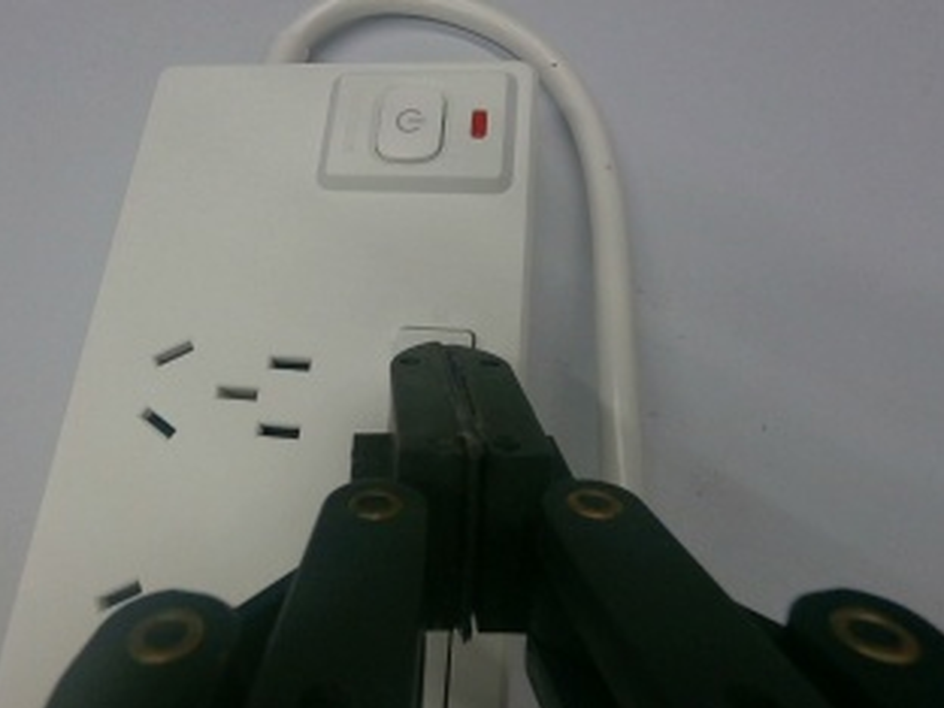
Looking at this photo, what's the depth of the power switch seen at [413, 107]?
[a] 6 cm
[b] 13 cm
[c] 3 cm
[b] 13 cm
please estimate depth for the power strip
[a] 9 cm
[b] 13 cm
[b] 13 cm
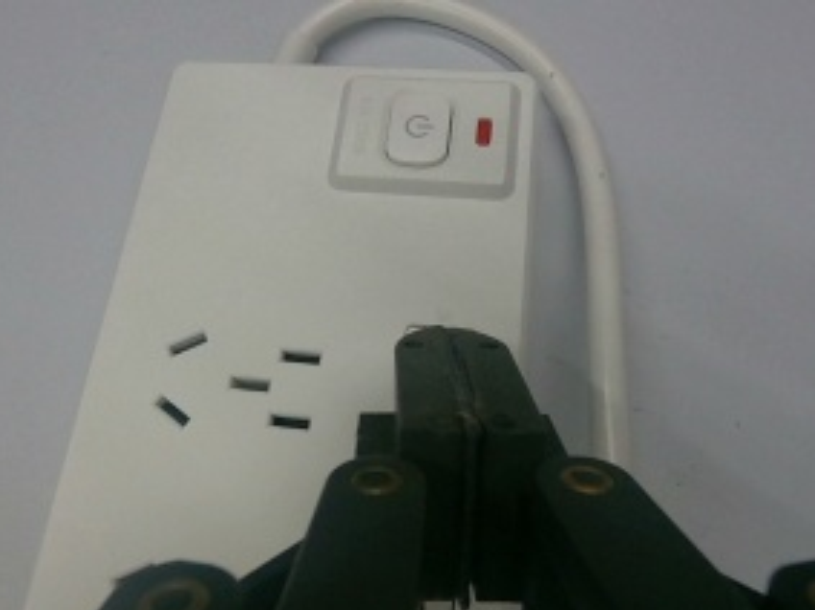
Looking at this photo, what's the depth of the power switch seen at [419, 122]?
[a] 13 cm
[b] 29 cm
[a] 13 cm
please estimate depth for the power strip
[a] 9 cm
[b] 18 cm
[c] 7 cm
[d] 13 cm
[d] 13 cm
